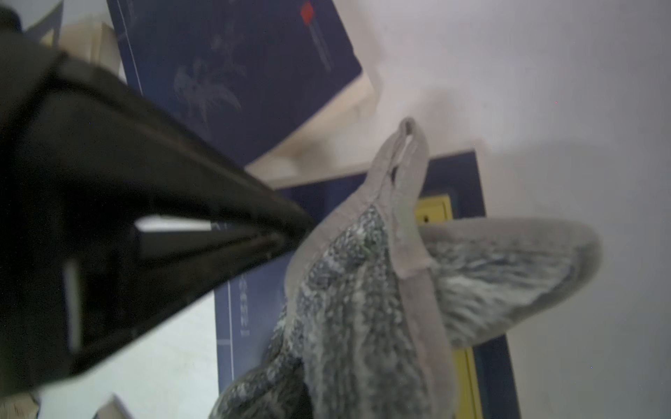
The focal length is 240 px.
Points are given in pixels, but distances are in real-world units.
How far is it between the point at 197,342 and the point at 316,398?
11.4cm

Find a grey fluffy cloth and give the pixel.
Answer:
(362, 307)

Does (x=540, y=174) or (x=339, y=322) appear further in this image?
(x=540, y=174)

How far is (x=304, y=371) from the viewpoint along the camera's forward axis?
0.245 feet

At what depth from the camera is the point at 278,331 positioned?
109 mm

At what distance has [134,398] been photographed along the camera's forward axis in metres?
0.15

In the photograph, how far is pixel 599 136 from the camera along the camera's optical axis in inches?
3.95

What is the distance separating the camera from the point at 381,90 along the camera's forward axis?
127 millimetres

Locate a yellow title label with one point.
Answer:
(434,210)

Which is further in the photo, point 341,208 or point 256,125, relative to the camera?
point 256,125

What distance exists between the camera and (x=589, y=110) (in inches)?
4.02

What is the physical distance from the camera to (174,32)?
0.14 meters

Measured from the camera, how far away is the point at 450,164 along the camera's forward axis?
0.335 feet

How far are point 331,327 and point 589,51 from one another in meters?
0.16

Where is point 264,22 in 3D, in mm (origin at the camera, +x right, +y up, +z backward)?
(-37, 93, -126)

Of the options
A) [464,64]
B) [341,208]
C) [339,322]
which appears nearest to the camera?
[339,322]

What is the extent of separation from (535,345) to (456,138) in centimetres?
8.9

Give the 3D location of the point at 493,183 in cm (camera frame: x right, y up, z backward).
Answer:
(7.2, 1.1, -10.7)

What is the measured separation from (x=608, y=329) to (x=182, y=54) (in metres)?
0.24
